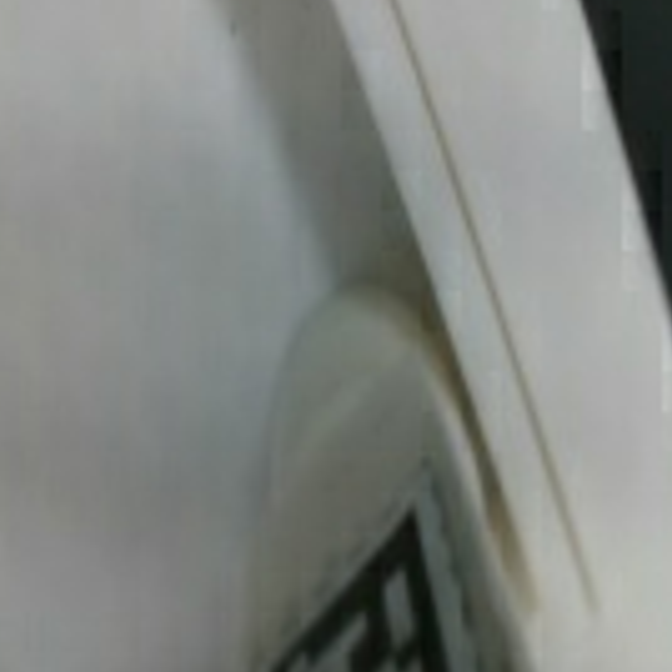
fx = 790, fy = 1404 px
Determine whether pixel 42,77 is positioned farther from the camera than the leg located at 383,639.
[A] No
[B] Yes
B
